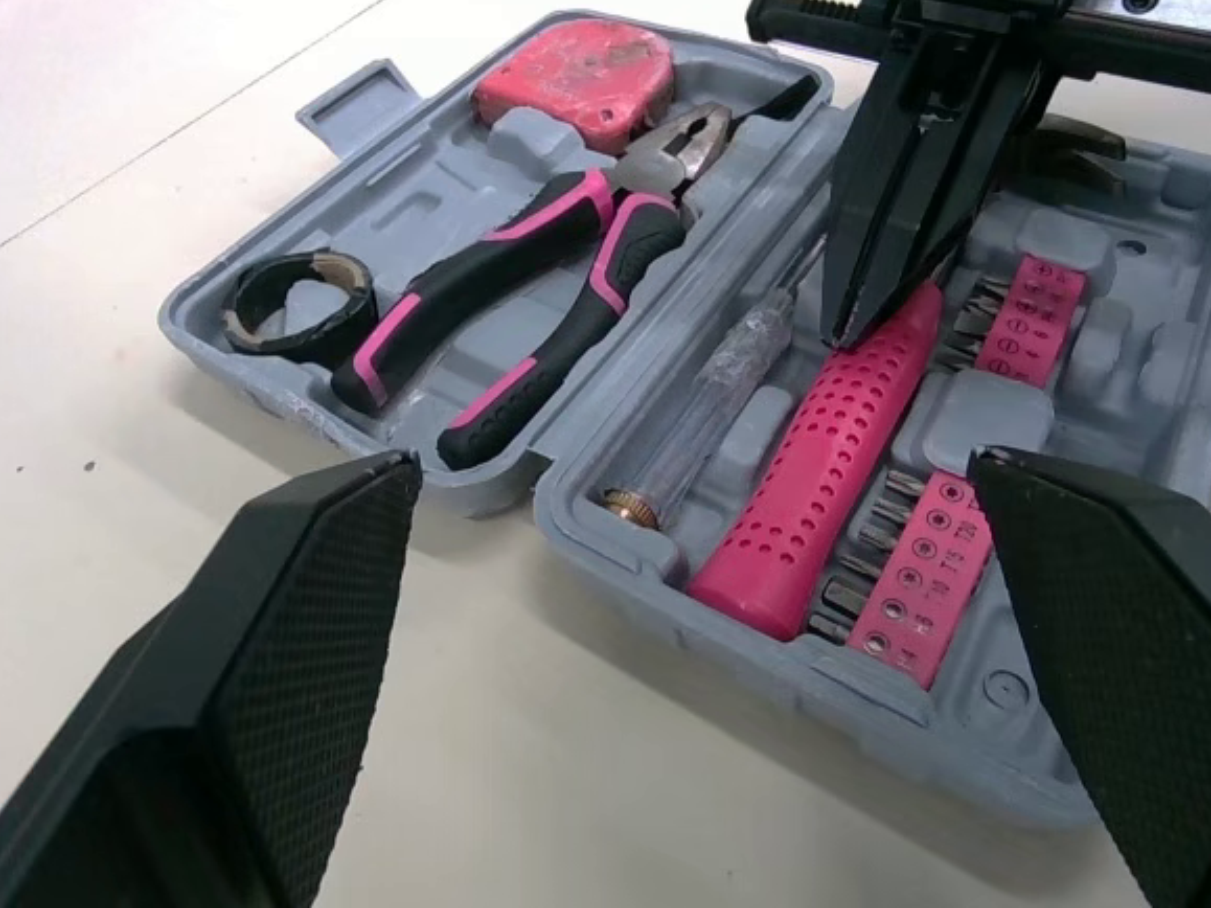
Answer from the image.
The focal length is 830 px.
the pink-handled screwdriver at (x=758, y=578) width ... 20 mm
